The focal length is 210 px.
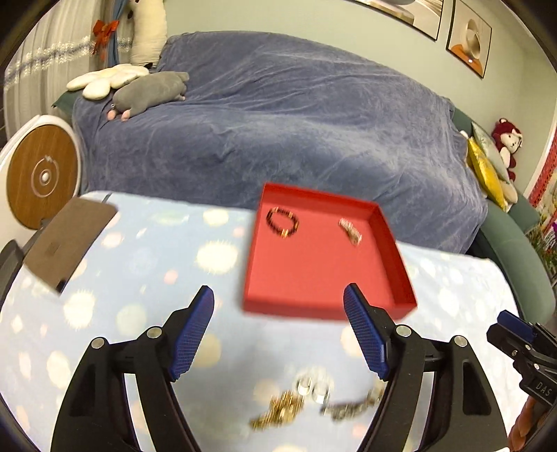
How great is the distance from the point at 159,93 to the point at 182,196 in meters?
0.56

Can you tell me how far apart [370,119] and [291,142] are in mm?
574

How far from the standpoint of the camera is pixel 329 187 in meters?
0.77

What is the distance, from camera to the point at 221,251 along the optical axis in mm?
324

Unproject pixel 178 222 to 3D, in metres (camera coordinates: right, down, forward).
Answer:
(-0.175, -0.021, 0.346)

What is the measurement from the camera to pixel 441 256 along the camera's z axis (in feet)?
1.38

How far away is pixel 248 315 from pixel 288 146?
2.059 ft

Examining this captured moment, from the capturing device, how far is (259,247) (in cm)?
34.4

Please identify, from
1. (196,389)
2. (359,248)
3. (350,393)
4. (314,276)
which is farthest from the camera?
(359,248)

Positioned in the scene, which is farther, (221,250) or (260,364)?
(221,250)

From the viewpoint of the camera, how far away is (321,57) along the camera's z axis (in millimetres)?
906

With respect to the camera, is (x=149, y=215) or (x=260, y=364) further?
(x=149, y=215)

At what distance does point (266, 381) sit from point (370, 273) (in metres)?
0.24

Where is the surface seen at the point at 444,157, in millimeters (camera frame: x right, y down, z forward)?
(973, -452, 945)

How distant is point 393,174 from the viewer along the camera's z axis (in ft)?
2.50

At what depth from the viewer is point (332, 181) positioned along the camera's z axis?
0.76 meters

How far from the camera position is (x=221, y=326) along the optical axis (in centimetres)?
24.1

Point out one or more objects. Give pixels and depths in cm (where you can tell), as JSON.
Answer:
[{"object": "brown card", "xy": [66, 236]}, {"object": "dark beaded bracelet", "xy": [283, 223]}, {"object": "blue-covered sofa", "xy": [279, 122], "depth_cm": 82.1}, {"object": "red tray", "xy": [313, 278], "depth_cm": 32.1}, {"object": "gold chain", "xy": [279, 410]}, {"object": "silver chain", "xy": [352, 405]}]
